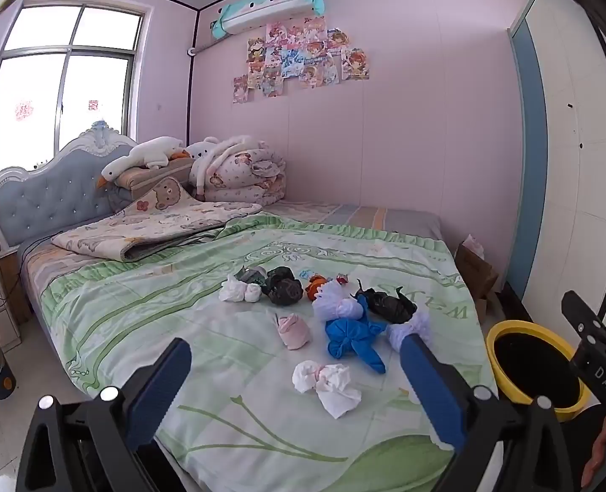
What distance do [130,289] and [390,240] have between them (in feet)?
2.828

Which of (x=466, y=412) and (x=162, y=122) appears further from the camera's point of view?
(x=162, y=122)

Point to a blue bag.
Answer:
(353, 338)

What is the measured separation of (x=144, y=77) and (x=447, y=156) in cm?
263.5

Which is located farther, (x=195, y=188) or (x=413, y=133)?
(x=195, y=188)

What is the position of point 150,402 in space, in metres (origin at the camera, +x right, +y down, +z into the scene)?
(-0.050, 0.050, 0.062)

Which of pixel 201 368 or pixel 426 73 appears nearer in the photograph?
pixel 201 368

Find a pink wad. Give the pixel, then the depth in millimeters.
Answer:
[293,332], 342 millimeters

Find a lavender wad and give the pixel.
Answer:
(415,327)

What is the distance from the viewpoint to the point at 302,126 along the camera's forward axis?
6.233ft

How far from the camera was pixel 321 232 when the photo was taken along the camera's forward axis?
3.388ft

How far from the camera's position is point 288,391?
0.262 metres

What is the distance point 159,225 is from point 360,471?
1.146m

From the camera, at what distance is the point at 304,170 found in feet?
6.549

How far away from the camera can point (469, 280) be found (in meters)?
1.382

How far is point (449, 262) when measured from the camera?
0.751 metres

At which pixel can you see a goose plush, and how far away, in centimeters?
(142, 159), 153.3 centimeters

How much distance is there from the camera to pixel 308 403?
0.246 meters

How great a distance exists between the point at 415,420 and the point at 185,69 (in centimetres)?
311.9

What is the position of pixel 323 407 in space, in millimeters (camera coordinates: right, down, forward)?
(24, 173, 240)

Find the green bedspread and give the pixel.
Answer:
(134, 317)

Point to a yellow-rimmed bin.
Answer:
(535, 369)

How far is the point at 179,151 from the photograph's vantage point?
1845 millimetres
